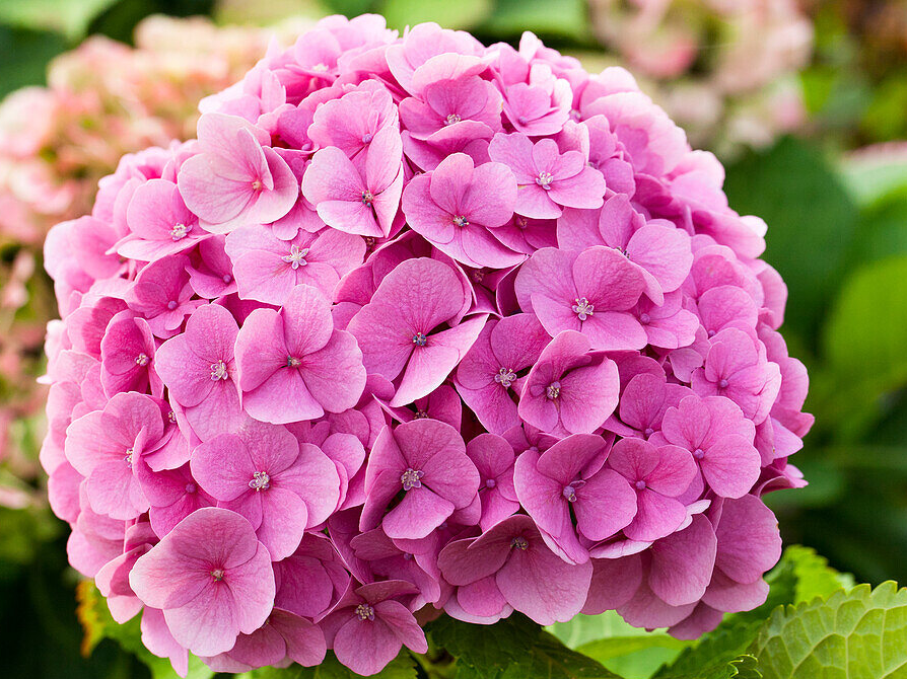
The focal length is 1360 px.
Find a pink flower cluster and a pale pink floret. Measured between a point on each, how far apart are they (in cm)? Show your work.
Pink flower cluster: pixel (415, 362), depth ≈ 29.4 cm
Pale pink floret: pixel (516, 573), depth ≈ 29.8 cm
Difference across the image ≈ 5.1 cm
Depth difference = 29.8 − 29.4 = 0.4 cm
Straight-line distance = √(difference across the image² + depth difference²) = √(5.1² + 0.4²) = 5.1 cm
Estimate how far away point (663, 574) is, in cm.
30.6
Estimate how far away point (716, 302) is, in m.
0.318
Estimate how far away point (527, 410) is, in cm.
29.1
